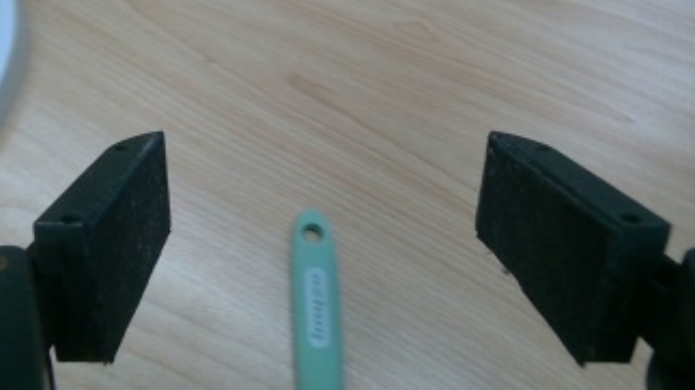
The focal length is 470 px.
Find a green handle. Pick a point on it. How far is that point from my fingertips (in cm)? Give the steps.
Where the fingertips would meet: at (322, 158), depth ≈ 11.2 cm
Green handle: at (315, 296), depth ≈ 15.1 cm
Ahead = object depth - fingertip depth = 15.1 - 11.2 = 3.9 cm
Right of the fingertips ≈ 0.1 cm
Down from the fingertips ≈ 4.7 cm
Distance = √(ahead² + right² + down²) = √(3.9² + 0.1² + 4.7²) = 6.1 cm
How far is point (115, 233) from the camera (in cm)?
7.3
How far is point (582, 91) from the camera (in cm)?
21.2
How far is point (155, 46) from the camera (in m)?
0.205
